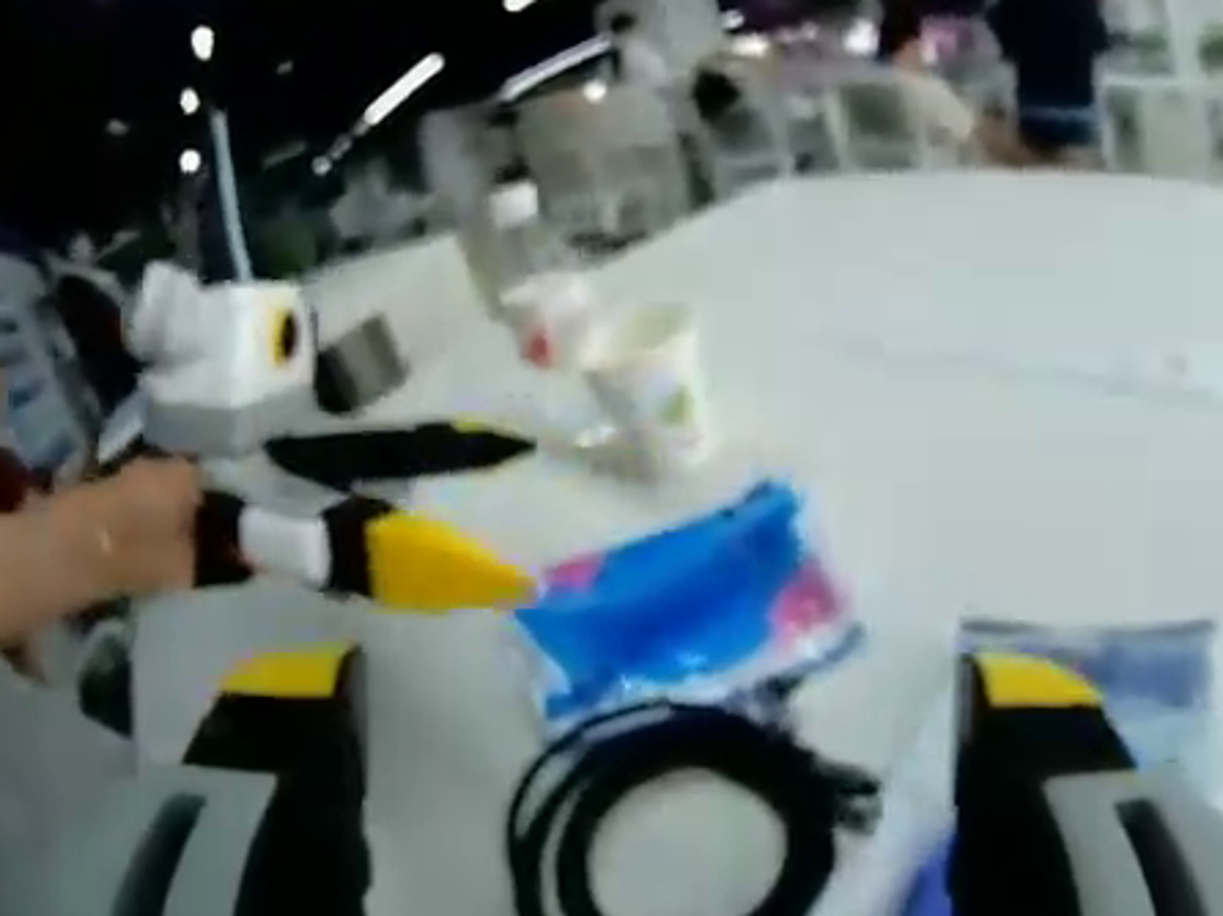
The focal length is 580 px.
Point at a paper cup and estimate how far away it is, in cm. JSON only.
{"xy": [664, 401], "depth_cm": 31.2}
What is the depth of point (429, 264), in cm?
193.3
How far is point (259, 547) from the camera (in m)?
0.145
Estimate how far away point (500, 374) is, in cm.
57.4
